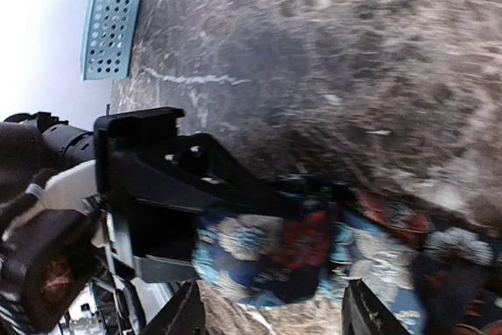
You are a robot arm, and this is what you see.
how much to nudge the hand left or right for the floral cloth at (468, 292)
right: 7.0 cm

